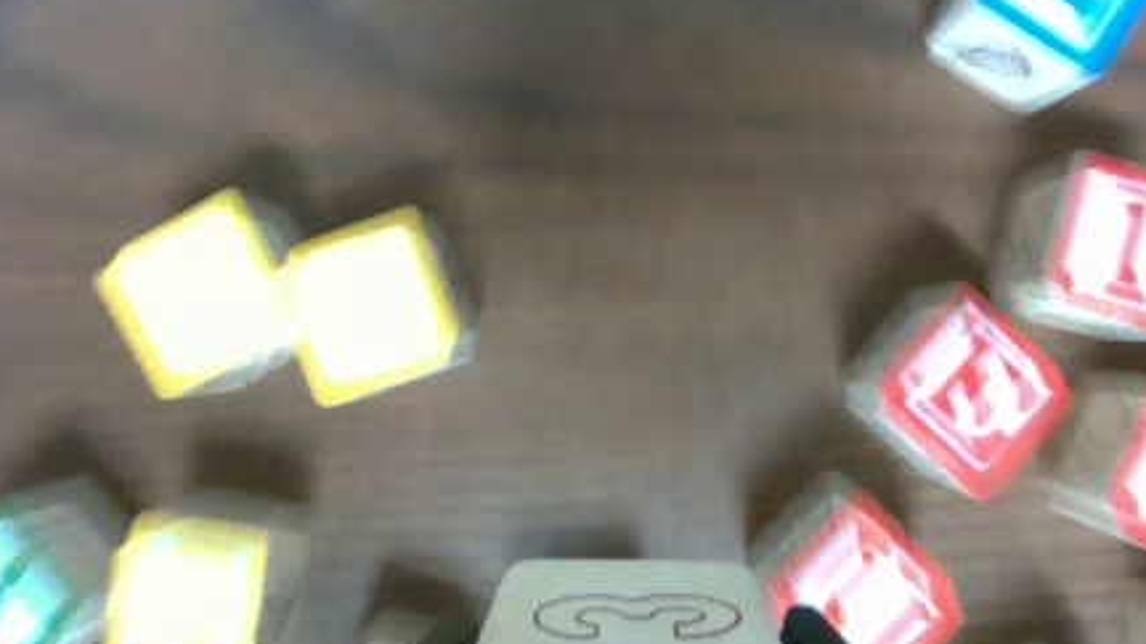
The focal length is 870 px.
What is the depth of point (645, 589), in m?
0.09
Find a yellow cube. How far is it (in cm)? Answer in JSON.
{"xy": [192, 290], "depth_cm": 17.7}
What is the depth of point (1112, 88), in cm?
20.5
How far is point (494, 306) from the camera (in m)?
0.21
